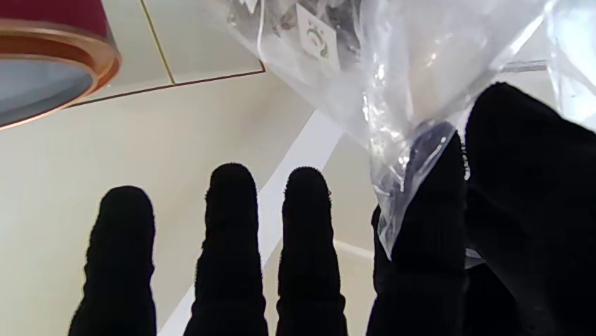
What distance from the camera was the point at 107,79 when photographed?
0.484 feet

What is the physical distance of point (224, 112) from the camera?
444mm

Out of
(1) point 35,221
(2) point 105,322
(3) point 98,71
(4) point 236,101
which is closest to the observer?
(2) point 105,322

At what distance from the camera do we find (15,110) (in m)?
0.161

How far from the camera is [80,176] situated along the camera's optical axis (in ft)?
1.222

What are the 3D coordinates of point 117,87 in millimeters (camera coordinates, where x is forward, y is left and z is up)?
(394, 178, 81)

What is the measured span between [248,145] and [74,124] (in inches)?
6.70

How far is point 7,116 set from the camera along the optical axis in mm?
163

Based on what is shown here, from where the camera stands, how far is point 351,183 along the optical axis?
0.495m

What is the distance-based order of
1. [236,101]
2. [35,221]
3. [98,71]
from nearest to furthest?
[98,71] → [35,221] → [236,101]

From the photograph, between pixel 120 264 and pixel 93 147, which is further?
pixel 93 147

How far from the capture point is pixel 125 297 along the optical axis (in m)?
0.114

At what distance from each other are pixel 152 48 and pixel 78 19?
330 millimetres

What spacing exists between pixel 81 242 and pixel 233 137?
17.6cm

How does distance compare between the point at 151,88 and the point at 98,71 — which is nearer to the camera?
the point at 98,71

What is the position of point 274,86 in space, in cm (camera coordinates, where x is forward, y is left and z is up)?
(47.8, 2.7, 10.2)

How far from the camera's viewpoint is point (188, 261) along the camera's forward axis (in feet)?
1.303

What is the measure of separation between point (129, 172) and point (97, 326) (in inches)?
11.88

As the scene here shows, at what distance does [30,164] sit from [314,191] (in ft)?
1.063

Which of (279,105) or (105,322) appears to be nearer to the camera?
(105,322)

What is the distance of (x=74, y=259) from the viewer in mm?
360

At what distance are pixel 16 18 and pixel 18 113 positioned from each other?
8.8 cm

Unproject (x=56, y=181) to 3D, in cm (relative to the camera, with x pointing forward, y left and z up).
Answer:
(36.4, 21.6, -1.2)
